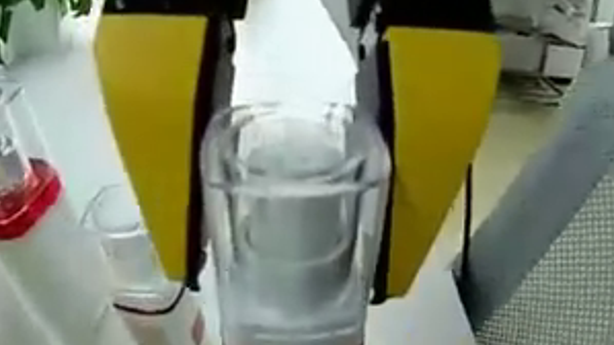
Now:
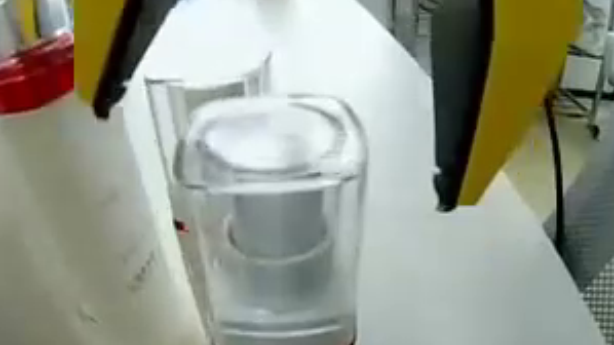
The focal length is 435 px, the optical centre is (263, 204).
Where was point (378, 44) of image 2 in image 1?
[343, 57]
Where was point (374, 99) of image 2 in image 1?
hidden
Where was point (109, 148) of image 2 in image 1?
[71, 249]
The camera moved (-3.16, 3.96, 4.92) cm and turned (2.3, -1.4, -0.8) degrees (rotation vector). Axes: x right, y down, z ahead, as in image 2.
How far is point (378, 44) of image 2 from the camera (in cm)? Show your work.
In image 1: (343, 57)
Lens distortion: too large to triangulate
Depth ≈ 51.6 cm
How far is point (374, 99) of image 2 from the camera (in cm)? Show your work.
In image 1: hidden, so can't triangulate
Depth ≈ 37.2 cm
